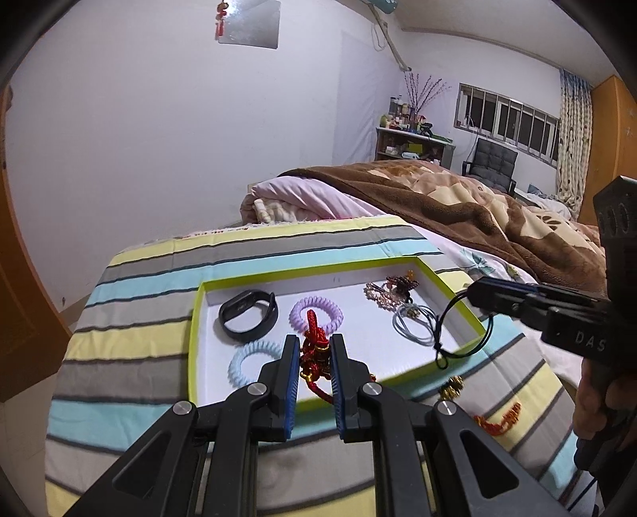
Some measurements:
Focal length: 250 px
range to the brown blanket at column 477, row 207	62 cm
striped cloth (x, y)	column 139, row 358
gold trinket (x, y)	column 452, row 388
